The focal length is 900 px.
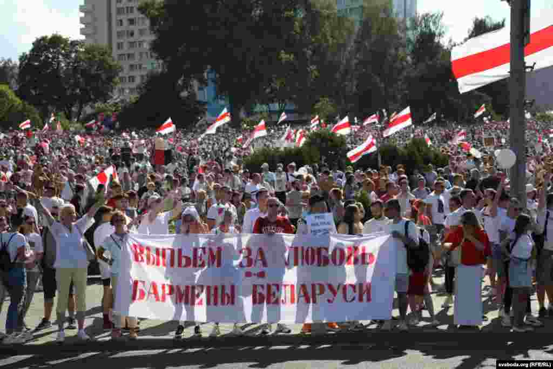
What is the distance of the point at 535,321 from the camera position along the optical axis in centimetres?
1090

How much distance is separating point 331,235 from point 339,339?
49.4 inches

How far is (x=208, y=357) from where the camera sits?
9.91m

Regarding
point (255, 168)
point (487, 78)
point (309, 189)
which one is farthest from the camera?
point (255, 168)

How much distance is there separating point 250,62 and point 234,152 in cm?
3837

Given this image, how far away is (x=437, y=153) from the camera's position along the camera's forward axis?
97.7ft

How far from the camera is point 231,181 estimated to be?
71.3 ft

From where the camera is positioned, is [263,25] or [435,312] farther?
[263,25]

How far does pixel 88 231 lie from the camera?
51.5 feet

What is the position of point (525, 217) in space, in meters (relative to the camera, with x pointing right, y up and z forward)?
(2.96, -0.40, 10.70)

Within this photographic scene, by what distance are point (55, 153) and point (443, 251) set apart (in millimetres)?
26636

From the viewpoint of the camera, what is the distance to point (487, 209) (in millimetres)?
12906

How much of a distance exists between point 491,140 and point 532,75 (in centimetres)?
2483

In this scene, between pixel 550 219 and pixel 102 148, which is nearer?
pixel 550 219

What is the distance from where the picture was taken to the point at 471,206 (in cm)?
1221

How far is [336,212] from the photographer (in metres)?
13.8

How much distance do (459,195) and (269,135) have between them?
3634cm

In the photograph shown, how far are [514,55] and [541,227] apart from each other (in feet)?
8.07

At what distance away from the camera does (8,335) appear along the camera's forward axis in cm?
1063

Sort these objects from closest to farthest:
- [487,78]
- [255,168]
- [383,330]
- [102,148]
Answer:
[383,330] < [487,78] < [255,168] < [102,148]

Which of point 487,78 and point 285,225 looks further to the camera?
point 487,78

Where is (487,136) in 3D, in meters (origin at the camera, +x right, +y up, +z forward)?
(9.53, 2.15, 40.59)

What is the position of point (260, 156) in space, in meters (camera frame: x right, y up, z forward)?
(-0.55, 0.96, 30.73)
